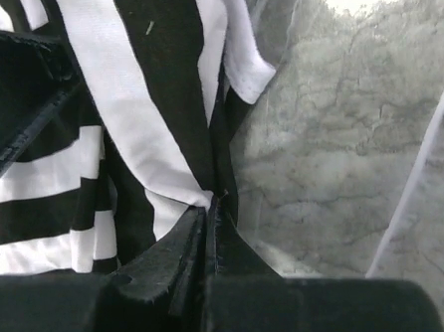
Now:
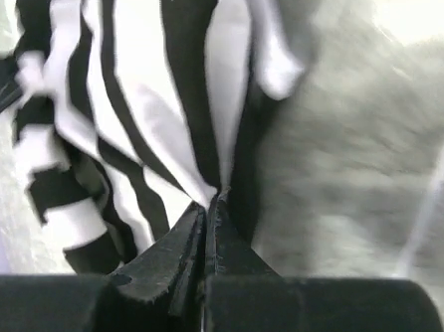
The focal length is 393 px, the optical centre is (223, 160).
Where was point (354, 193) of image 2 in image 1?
[326, 177]
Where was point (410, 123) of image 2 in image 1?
[392, 96]
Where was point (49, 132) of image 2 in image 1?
out of view
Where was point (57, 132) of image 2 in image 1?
out of view
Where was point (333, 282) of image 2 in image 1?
on the gripper
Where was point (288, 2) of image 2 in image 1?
out of view
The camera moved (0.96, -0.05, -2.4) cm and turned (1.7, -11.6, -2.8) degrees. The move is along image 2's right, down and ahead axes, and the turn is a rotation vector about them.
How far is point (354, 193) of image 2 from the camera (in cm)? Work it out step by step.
In image 1: (326, 177)
Lens distortion: small
With the camera's turn undone = (326, 177) rotated by (-1.7, 11.6, 2.8) degrees = (416, 198)
Disparity in x = 416 − 354 = 62 px
Pixels from centre = 416 − 223 = 193 px
Depth = (focal length × move right − pixels from centre × move ahead) ÷ disparity = (393 × 0.96 − 193 × (-2.4)) ÷ 62 = (377.28 − (-463.2)) ÷ 62 = 840.48 ÷ 62 = 13.6 cm
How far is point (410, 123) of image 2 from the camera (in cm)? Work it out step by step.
In image 1: (392, 96)
Lens distortion: small
With the camera's turn undone = (392, 96) rotated by (-1.7, 11.6, 2.8) degrees = (499, 112)
Disparity in x = 499 − 410 = 89 px
Pixels from centre = 499 − 223 = 276 px
Depth = (focal length × move right − pixels from centre × move ahead) ÷ disparity = (393 × 0.96 − 276 × (-2.4)) ÷ 89 = (377.28 − (-662.4)) ÷ 89 = 1039.68 ÷ 89 = 11.7 cm
